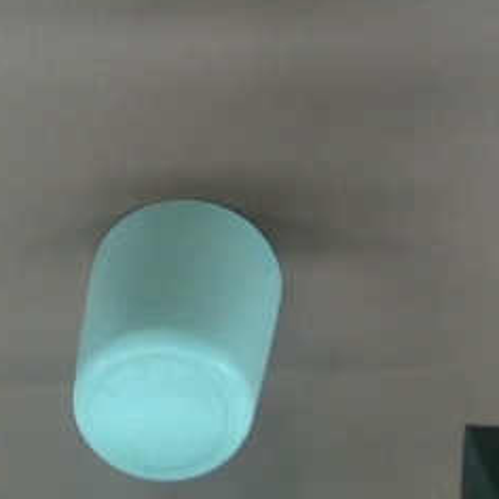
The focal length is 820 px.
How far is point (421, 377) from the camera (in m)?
0.35
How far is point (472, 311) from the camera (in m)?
0.34
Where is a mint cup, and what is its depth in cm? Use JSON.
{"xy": [187, 282], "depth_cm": 27.1}
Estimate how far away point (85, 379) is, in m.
0.25
